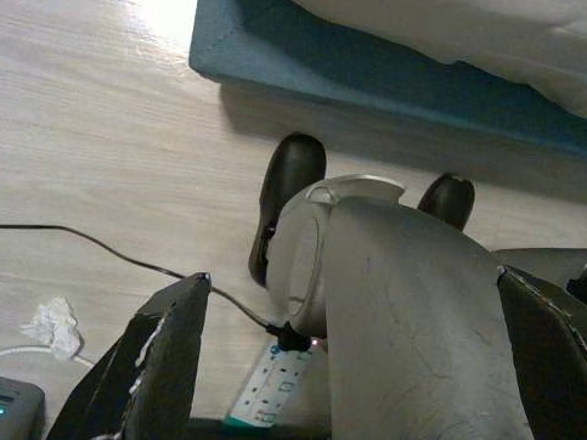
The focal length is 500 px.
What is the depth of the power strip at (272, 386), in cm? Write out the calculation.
Actual size ~ 5.8 cm
Opposite edges: (250, 374), (288, 395)
Size in pixels = sqrt((288 - 250)**2 + (395 - 374)**2) = 43 px
Depth = focal length * actual size / size in pixels = 500 * 5.8 / 43 = 67.4 cm
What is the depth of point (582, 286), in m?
0.362
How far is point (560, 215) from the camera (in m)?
0.686
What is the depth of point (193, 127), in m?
0.585
